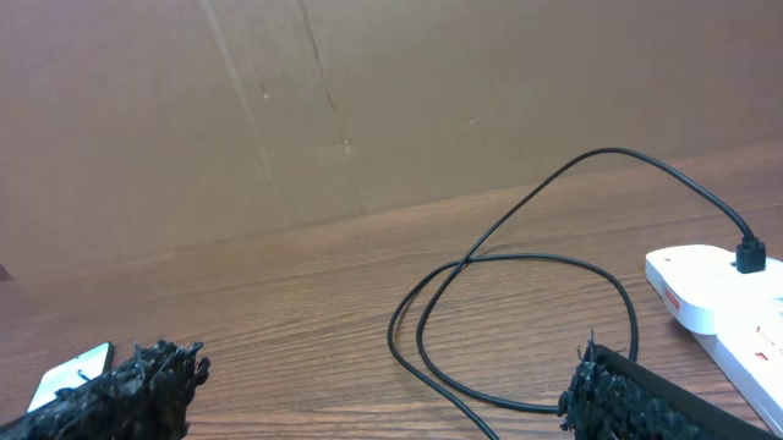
Suppose the image is cut down the middle and the two halves trade places. Would the plug near (750,256) then sit in the left-hand half? -> yes
To slide the plug near (750,256) away from the centre of the photo, which side of it should you push on, left or right? -> left
If an object at the centre and the strip near (708,287) were listed from right to left, would the strip near (708,287) be listed after or before the centre object? -> before
